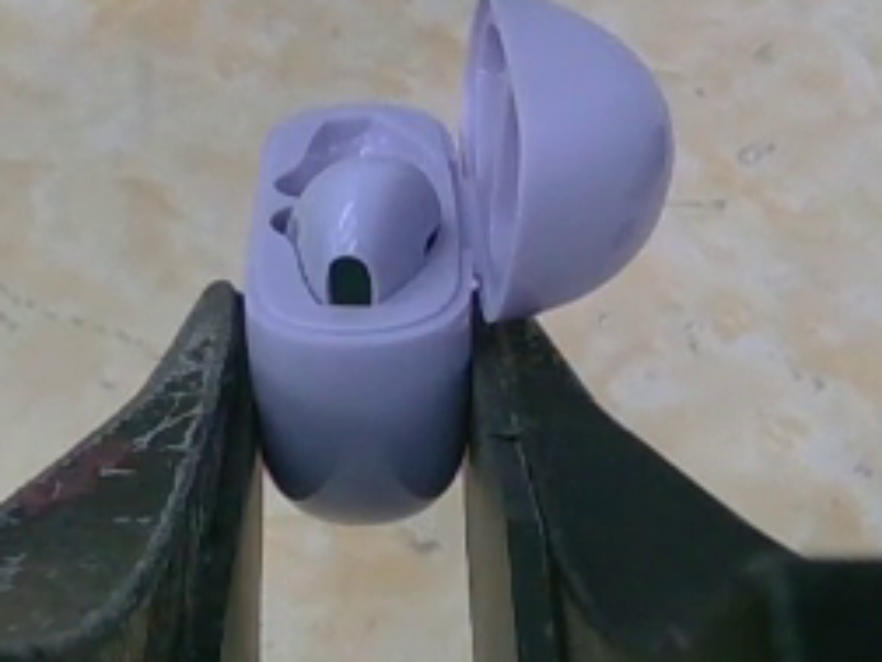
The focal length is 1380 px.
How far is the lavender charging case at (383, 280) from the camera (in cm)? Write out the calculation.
Physical size ≈ 4.7 cm
Opposite edges: (262, 430), (592, 22)
Size in the image = √((592 - 262)² + (430 - 22)²) = 525 px
Depth = focal length · physical size / size in the image = 1380 · 4.7 / 525 = 12.4 cm
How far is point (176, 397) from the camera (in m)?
0.11
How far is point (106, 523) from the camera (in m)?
0.09
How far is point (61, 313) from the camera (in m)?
0.31
